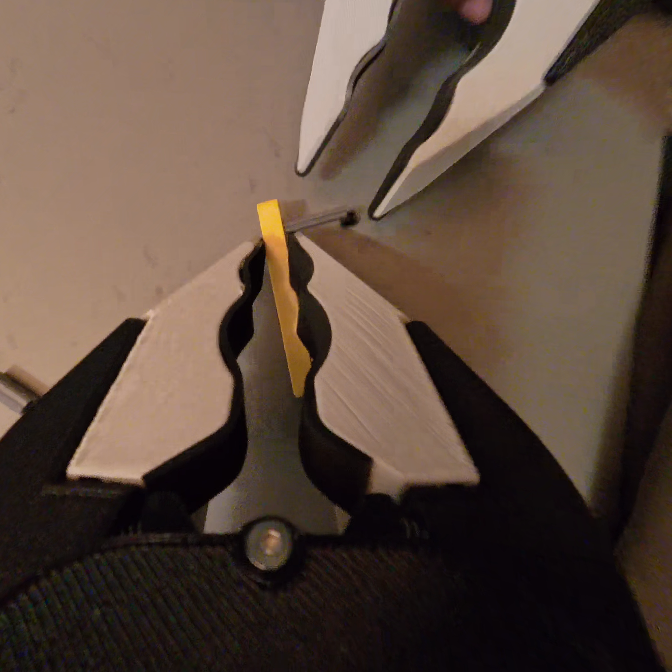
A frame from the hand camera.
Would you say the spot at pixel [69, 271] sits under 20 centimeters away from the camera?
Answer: Yes.
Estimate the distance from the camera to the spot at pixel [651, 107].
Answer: Maybe 24.5 centimeters.
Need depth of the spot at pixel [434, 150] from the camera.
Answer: The spot at pixel [434, 150] sits about 13.7 centimeters away.
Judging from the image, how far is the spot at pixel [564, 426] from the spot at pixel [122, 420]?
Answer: It comes to 17.9 centimeters.
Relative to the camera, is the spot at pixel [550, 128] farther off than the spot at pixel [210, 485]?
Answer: Yes.
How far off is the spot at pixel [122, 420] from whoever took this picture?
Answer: Approximately 7.0 centimeters.
